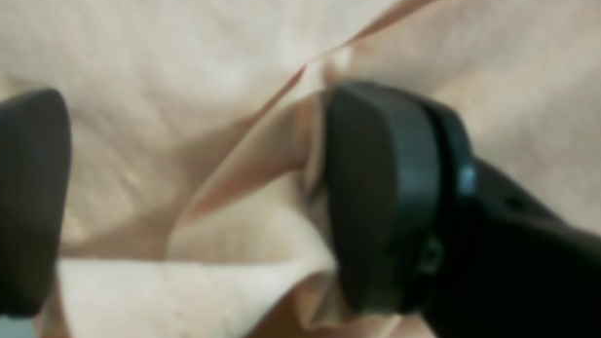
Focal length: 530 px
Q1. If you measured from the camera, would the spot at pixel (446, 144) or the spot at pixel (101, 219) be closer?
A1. The spot at pixel (446, 144)

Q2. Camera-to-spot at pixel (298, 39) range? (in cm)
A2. 10.7 cm

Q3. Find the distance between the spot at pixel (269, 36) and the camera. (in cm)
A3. 10.5 cm

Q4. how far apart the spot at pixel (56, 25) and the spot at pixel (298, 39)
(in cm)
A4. 4.8 cm

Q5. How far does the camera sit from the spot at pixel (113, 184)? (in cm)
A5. 10.8 cm

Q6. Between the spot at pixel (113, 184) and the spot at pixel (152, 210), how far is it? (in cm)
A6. 1.0 cm

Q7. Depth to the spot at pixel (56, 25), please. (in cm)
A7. 9.7 cm

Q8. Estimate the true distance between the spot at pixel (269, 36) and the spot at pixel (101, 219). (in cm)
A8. 5.3 cm

